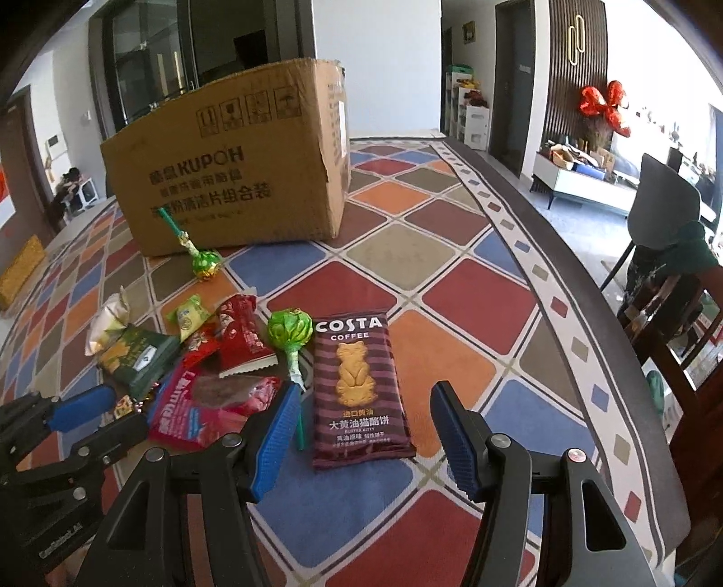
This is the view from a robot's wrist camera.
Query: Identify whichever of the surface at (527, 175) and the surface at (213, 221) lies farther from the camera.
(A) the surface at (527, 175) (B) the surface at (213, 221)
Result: (A)
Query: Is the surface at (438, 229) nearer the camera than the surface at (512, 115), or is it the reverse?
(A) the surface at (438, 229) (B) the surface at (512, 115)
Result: (A)
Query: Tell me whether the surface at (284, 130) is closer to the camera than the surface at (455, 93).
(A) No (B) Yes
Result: (B)
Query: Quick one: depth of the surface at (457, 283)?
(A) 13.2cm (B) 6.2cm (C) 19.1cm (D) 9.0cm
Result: (C)
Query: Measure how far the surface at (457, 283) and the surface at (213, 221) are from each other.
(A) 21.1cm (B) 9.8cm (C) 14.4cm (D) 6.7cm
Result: (A)
